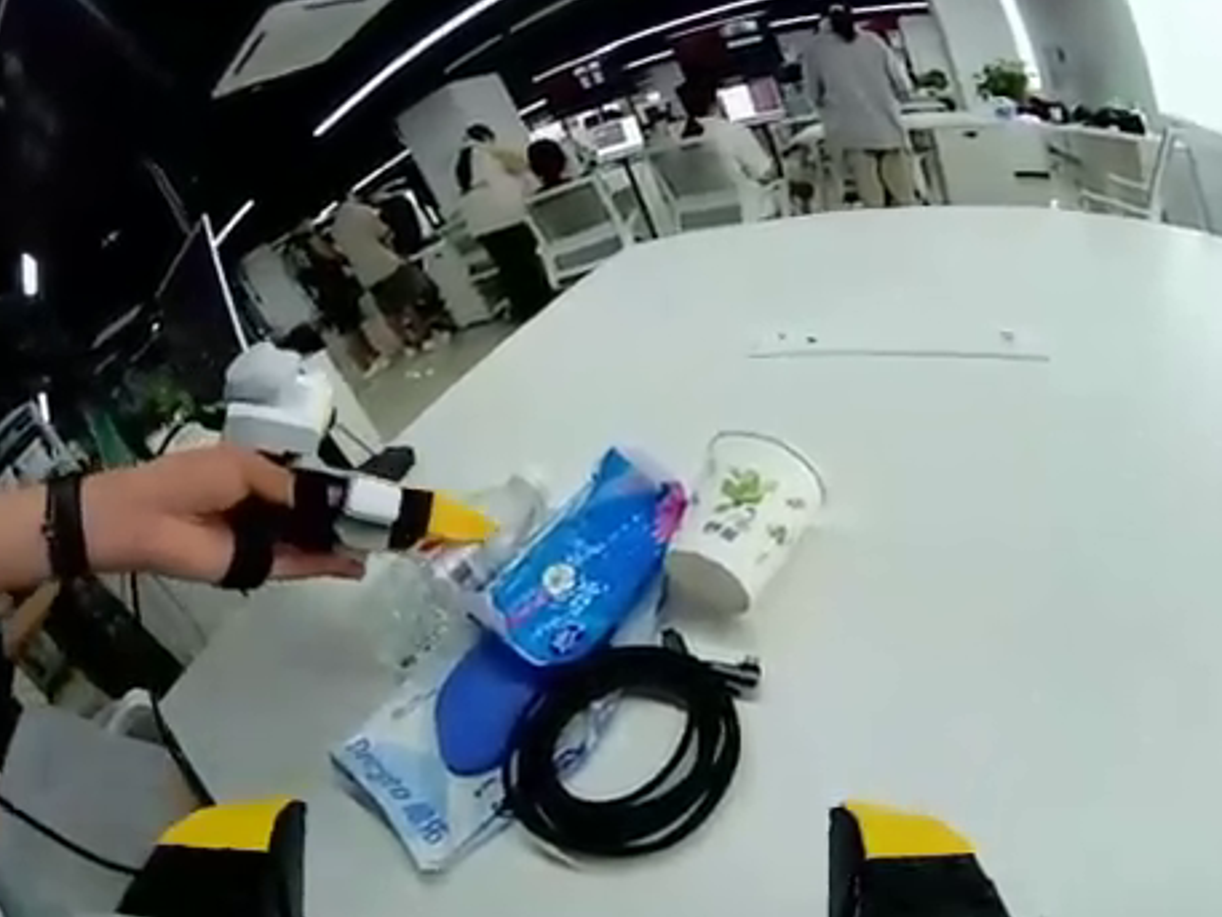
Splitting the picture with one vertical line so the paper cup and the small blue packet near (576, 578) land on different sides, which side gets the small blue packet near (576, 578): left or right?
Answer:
left
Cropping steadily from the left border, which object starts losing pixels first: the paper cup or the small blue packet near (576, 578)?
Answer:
the small blue packet
